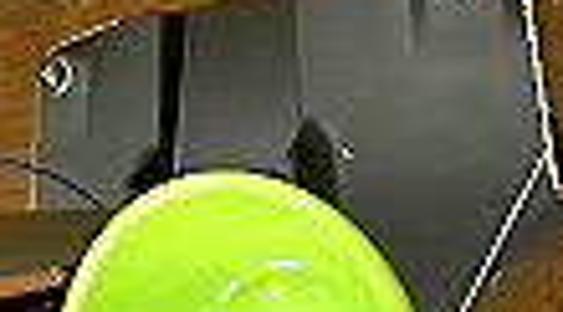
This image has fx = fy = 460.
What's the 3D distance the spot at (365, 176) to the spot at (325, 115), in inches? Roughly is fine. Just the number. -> 3
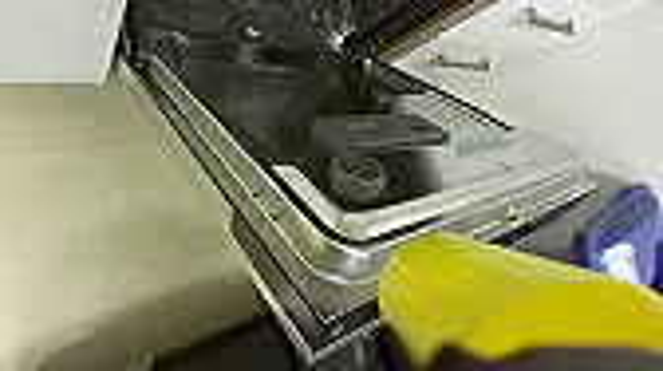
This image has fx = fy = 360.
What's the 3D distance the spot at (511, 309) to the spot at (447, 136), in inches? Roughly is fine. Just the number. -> 16
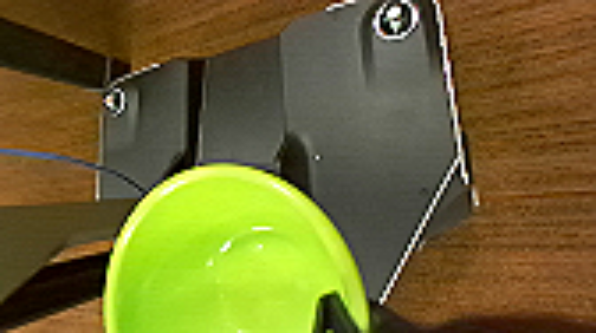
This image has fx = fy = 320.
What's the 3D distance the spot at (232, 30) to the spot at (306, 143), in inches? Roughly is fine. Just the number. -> 19
